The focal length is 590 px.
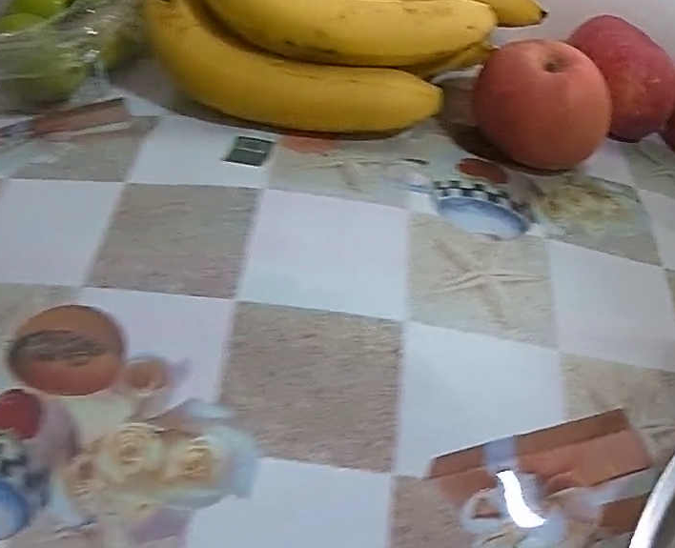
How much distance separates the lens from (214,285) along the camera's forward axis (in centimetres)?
23.5

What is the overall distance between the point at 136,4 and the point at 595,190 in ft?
0.884

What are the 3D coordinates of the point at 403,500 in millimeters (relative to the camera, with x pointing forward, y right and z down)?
(189, 23, 77)

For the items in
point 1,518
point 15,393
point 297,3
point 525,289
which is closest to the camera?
point 1,518

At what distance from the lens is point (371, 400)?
0.690 ft

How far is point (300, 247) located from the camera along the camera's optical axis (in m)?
0.250

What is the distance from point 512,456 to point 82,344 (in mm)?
172

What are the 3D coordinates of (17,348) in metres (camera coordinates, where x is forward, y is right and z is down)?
(0.214, -0.131, 0.025)

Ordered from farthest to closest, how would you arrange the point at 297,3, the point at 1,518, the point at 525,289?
1. the point at 297,3
2. the point at 525,289
3. the point at 1,518

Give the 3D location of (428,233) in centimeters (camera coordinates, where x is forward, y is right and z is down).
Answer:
(26.2, 4.1, -1.9)

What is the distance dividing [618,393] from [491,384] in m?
0.059

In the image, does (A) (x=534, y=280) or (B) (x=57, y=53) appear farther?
(B) (x=57, y=53)

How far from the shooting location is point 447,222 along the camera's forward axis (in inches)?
10.52

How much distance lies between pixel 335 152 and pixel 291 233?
6.2 cm

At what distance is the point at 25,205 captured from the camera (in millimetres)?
259

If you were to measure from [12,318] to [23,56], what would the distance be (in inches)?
6.45

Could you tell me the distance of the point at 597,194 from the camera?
0.976ft

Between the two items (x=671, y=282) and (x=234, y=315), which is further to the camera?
(x=671, y=282)

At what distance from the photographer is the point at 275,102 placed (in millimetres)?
286

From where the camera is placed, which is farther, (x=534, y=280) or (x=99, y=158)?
(x=99, y=158)

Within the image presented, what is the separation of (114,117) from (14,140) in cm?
5.9

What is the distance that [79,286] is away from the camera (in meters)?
0.232

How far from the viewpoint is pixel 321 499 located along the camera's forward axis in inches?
7.35
